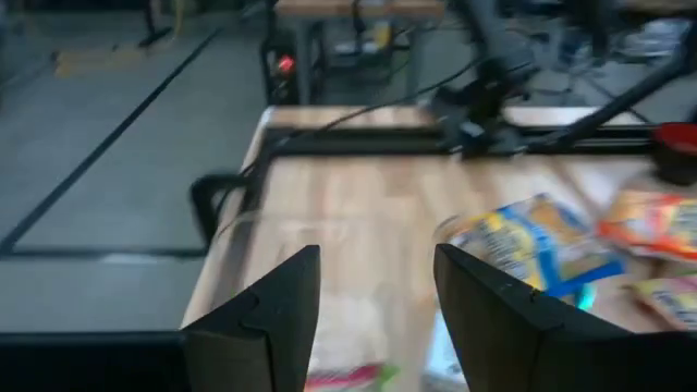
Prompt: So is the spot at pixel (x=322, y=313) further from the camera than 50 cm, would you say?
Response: No.

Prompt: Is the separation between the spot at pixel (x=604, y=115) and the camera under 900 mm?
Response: Yes.

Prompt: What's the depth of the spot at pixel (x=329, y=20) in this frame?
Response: About 162.4 cm.

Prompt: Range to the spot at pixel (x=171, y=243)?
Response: Approximately 160.2 cm.

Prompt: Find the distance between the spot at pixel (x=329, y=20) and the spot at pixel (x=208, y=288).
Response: Straight line: 155.6 cm.

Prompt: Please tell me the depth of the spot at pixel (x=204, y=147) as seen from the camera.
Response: Approximately 221.2 cm.

